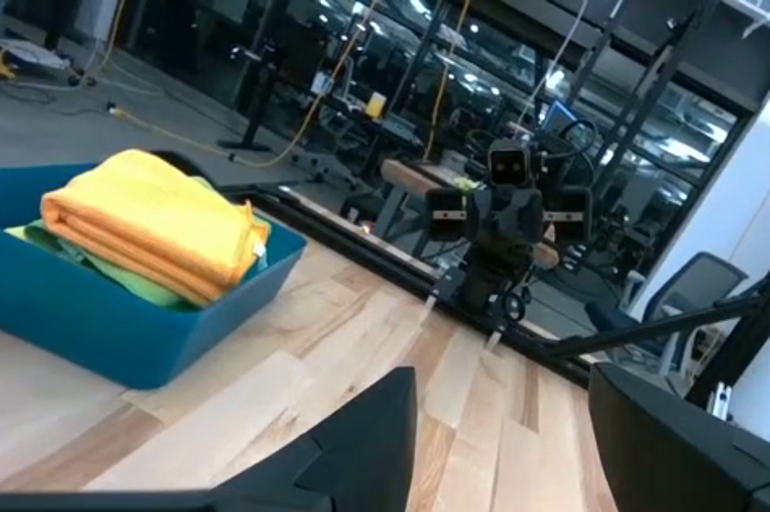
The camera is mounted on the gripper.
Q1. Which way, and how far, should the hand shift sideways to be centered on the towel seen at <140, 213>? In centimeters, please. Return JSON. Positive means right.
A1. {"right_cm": -22.7}

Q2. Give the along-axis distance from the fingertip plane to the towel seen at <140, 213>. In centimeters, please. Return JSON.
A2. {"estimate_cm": 26.2}

